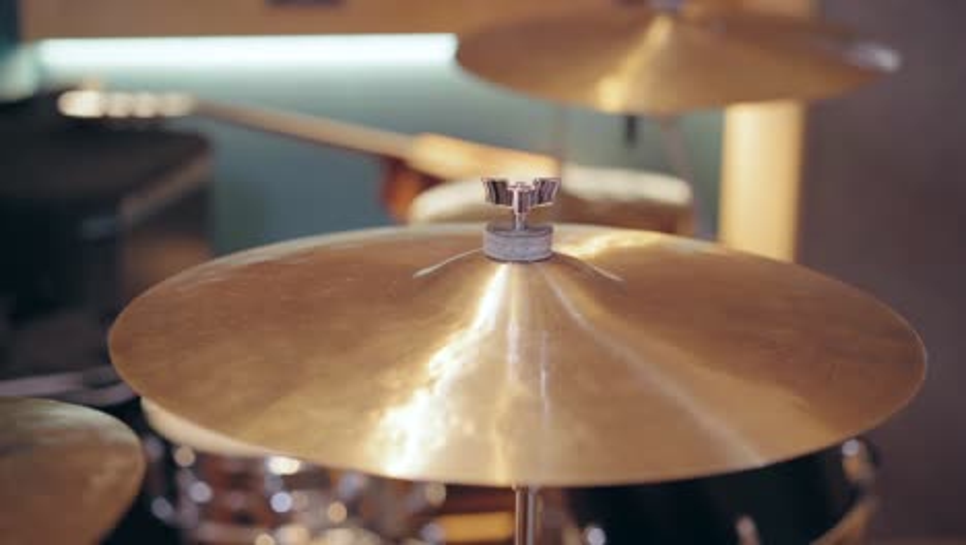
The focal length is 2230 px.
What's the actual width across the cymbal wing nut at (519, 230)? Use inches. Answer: 1.4 inches
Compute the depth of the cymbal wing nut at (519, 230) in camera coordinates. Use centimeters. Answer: 128.2 centimeters
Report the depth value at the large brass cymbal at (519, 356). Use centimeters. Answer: 122.5 centimeters
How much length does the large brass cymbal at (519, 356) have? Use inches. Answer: 17.6 inches
